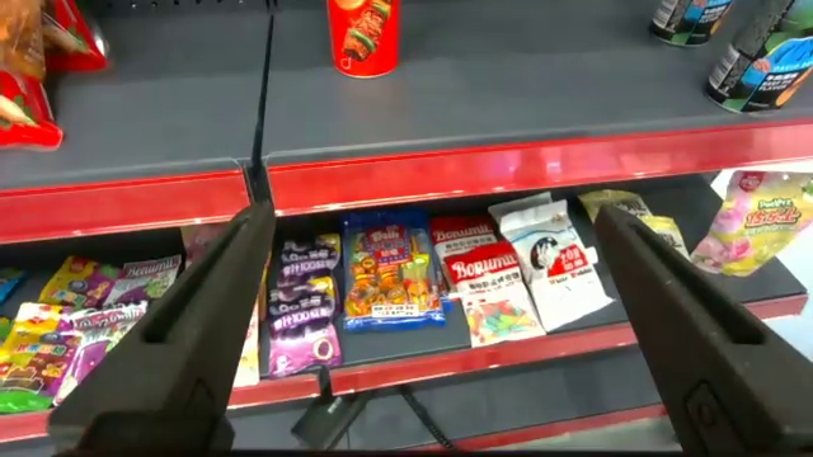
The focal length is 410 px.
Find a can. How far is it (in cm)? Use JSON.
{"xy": [362, 19], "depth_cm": 36.5}
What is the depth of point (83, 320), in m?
0.69
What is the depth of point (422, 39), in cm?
46.0
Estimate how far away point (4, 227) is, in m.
0.32
